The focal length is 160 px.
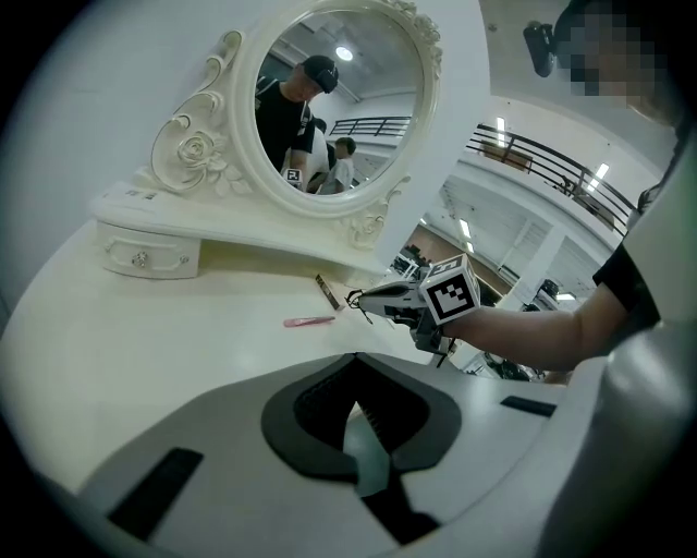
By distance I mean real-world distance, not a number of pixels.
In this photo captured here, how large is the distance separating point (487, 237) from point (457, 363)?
10.700ft

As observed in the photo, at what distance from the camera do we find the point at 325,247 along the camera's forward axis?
432 millimetres

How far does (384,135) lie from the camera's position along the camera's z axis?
3365 millimetres

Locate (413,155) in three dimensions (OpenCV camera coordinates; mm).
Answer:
(214, -413, 466)

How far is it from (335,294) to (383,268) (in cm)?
25.4

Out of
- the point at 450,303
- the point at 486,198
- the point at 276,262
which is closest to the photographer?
the point at 450,303

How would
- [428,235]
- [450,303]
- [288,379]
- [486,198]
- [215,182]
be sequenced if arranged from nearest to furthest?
[288,379] → [450,303] → [215,182] → [486,198] → [428,235]

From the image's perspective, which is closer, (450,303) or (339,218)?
(450,303)

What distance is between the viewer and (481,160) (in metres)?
1.81

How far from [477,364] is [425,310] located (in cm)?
313.5

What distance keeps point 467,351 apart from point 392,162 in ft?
8.54

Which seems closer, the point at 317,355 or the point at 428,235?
the point at 317,355

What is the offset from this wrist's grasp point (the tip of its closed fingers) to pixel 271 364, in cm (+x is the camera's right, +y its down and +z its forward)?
(-11.4, 6.5, 8.4)

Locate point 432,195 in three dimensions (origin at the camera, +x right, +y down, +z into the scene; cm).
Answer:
(41.3, -40.7, 72.7)

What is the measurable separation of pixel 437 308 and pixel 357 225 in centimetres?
40.0

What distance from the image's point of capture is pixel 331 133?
4.48 metres

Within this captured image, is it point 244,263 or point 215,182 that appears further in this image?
point 244,263

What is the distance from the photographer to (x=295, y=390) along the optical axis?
0.203ft

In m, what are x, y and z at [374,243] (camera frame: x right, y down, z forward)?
(0.092, -0.129, 0.629)

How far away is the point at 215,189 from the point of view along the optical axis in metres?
0.25

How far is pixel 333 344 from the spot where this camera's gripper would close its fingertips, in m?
0.19

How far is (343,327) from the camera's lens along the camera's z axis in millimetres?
344

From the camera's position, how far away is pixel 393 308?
25.8cm

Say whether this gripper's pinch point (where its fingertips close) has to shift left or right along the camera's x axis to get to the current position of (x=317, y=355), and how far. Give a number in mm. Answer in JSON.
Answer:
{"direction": "left", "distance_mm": 61}

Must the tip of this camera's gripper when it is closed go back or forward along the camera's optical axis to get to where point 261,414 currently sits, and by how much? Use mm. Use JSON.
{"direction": "back", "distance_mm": 65}

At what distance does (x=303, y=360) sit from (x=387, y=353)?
195mm

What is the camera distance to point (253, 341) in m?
0.21
